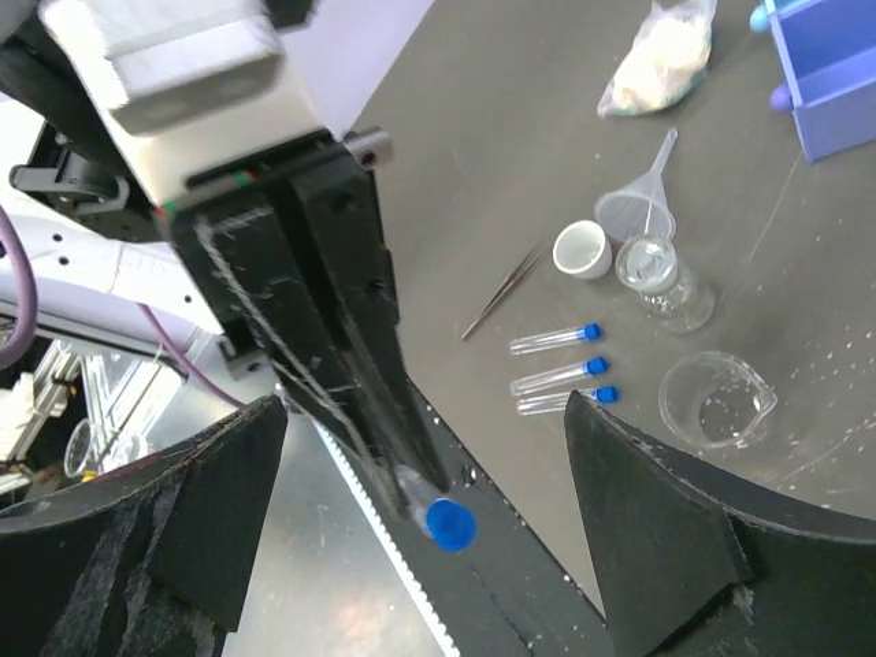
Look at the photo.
Which way should the gripper drift, right or left, to bump into the funnel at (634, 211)?
=> right
Suppose the funnel is slid to the right in the camera's view while the gripper stays still. Relative to the gripper, is the funnel moving away from it or toward it?
=> away from it
